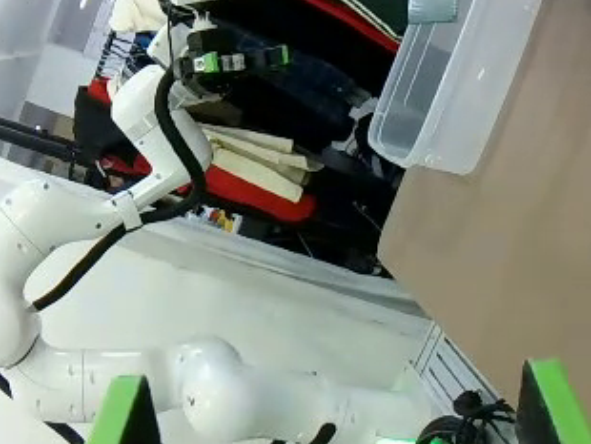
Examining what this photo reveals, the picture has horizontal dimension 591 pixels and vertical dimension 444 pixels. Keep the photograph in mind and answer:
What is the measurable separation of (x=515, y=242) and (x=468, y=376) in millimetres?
330

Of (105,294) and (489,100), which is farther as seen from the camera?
(105,294)

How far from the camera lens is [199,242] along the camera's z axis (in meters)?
2.222

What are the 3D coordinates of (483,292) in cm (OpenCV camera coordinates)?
(21.9, 8.4, 78.2)

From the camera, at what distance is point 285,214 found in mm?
2245

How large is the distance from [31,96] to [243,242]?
4.796 m

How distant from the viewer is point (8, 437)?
2.096 meters

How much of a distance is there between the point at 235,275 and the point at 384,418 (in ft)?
3.645

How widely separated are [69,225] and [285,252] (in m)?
1.456

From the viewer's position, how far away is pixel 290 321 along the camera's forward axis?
84.14 inches

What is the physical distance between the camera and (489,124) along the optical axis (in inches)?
34.23

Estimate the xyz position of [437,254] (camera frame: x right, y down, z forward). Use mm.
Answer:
(193, 45, 924)

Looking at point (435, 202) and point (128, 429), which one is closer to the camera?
point (128, 429)

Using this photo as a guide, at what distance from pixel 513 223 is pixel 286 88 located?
1.330 metres

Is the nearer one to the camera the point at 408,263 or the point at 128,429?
the point at 128,429

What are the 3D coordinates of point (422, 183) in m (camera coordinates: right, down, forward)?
(0.194, -0.058, 1.041)

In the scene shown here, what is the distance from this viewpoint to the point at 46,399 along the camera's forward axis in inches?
35.44

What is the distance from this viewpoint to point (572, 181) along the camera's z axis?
0.678 metres

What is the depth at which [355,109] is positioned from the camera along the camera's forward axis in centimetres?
208.5

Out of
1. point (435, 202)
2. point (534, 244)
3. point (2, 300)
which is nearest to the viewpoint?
point (534, 244)

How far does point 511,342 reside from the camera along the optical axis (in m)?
0.698

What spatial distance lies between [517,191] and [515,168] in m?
0.035

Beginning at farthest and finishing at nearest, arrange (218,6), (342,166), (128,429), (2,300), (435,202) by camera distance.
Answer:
(342,166), (218,6), (435,202), (2,300), (128,429)
